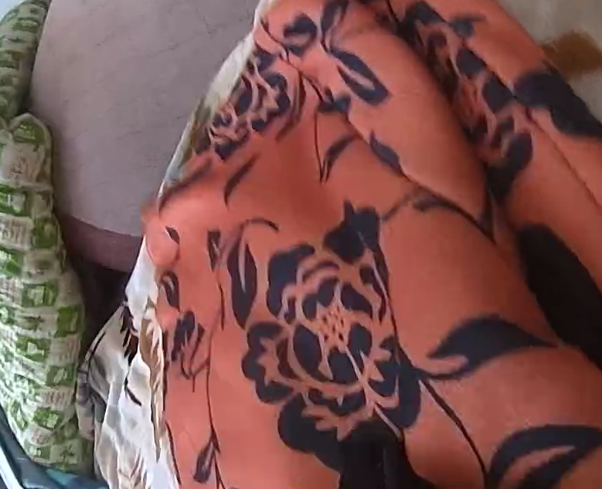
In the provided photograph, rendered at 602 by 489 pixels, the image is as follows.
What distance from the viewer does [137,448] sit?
474 mm

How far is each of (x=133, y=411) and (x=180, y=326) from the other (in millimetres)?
327

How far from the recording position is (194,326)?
21.0 centimetres

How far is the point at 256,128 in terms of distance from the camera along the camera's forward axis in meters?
0.187

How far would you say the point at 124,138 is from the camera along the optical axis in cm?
43.0

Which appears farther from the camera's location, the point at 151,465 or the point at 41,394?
the point at 41,394

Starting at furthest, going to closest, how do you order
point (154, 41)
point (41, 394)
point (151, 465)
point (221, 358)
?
point (41, 394)
point (151, 465)
point (154, 41)
point (221, 358)

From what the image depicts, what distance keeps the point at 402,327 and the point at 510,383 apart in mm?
27

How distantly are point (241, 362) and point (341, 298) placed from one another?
5.2 cm

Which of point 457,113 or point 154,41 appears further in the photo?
point 154,41

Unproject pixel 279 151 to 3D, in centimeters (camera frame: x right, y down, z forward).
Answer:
(-0.8, -3.2, 16.1)

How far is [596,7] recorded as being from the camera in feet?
0.368

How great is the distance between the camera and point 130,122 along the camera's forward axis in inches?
16.53

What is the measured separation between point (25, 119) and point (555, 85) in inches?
18.06

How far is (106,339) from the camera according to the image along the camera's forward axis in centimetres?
53.1

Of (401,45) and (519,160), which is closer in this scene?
(519,160)

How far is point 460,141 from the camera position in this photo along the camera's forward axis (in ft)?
0.318

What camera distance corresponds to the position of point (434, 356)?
0.254ft

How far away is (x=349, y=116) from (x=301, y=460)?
0.315ft

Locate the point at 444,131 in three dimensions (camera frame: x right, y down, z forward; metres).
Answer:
(0.030, -0.026, 0.099)

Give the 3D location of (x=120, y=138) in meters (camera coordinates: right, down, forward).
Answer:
(-0.174, -0.107, 0.430)

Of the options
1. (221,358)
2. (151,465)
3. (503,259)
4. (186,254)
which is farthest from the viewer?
(151,465)

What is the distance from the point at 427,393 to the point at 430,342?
0.40 inches
